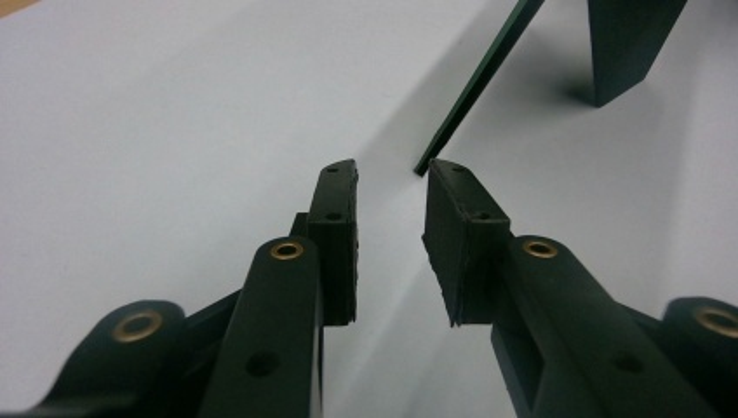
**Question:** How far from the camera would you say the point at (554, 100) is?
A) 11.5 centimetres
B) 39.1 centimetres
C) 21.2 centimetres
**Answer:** C) 21.2 centimetres

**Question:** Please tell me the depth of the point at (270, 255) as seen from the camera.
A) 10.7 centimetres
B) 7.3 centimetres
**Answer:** B) 7.3 centimetres

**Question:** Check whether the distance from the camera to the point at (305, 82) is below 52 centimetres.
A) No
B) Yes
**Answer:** B) Yes

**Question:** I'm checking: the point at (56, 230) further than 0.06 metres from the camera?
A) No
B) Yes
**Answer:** B) Yes

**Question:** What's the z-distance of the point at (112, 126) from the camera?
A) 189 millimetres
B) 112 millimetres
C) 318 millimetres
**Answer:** A) 189 millimetres

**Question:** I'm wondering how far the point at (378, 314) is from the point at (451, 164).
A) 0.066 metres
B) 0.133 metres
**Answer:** A) 0.066 metres

